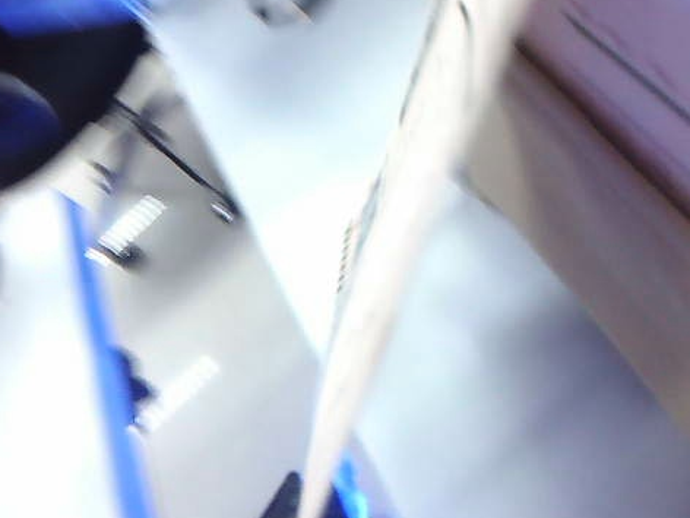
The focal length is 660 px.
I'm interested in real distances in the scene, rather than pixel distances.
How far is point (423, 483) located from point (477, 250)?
0.275 feet

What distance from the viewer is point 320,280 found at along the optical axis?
28.7 cm

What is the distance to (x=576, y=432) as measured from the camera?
19.9 cm

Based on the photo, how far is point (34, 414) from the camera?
362mm

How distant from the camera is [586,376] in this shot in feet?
0.670

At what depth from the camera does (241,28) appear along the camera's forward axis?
0.424 m

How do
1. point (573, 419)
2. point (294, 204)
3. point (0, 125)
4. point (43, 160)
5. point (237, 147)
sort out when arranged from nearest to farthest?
point (0, 125), point (573, 419), point (294, 204), point (237, 147), point (43, 160)

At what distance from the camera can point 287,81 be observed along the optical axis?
0.368 metres

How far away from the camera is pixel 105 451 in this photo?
316 mm

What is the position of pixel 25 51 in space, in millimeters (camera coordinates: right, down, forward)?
(-722, -469, 1518)

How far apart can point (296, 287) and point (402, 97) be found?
0.102 m

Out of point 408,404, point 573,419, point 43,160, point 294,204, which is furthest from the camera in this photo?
point 43,160

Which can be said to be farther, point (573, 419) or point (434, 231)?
point (434, 231)

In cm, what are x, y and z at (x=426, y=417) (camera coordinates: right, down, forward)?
(2.8, 5.4, 23.0)

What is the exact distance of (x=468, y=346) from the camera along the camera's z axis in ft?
0.762

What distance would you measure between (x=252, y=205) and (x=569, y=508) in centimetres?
20.8

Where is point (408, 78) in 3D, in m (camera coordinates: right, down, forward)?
(0.030, -0.086, 0.310)

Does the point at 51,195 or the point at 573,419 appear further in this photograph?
the point at 51,195

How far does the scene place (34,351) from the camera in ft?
1.284

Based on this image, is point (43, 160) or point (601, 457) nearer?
point (601, 457)

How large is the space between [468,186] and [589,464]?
4.48 inches

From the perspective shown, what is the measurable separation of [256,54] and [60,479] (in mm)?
251
